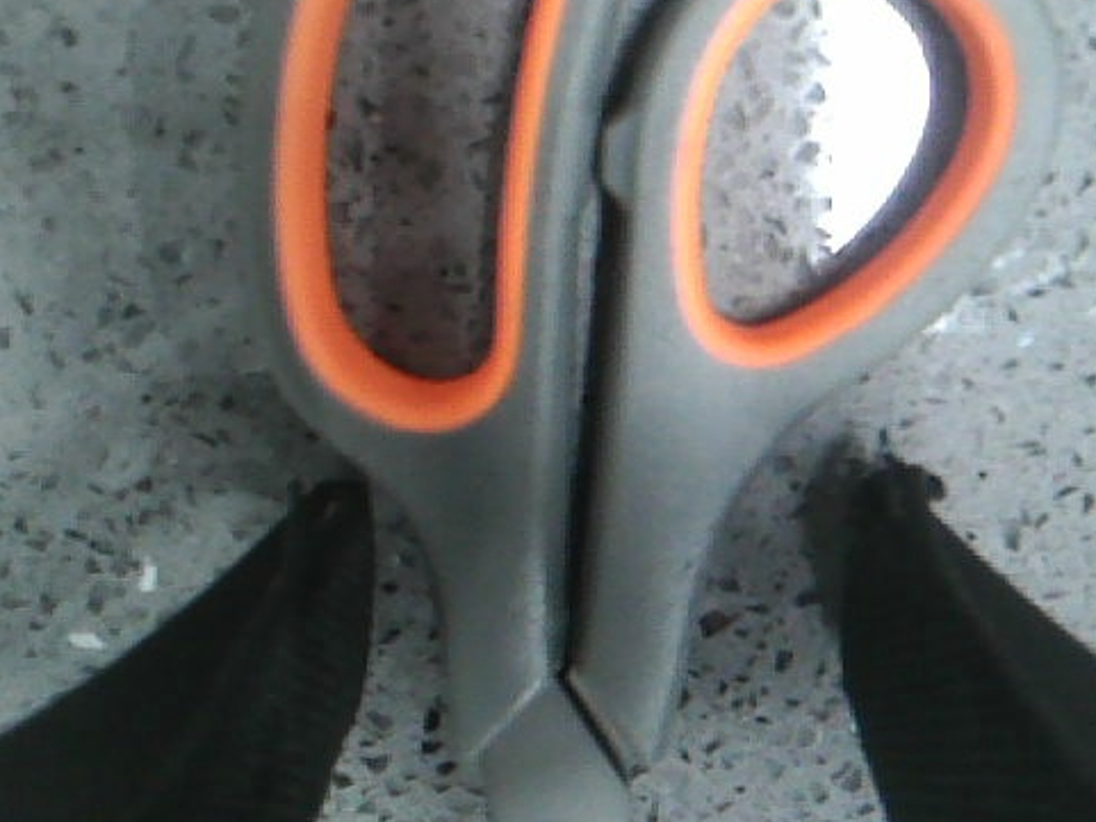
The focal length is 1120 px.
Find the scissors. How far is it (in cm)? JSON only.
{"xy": [566, 515], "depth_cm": 11.9}
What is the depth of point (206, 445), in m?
0.125
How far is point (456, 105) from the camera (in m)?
0.120
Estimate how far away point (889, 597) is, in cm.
10.2
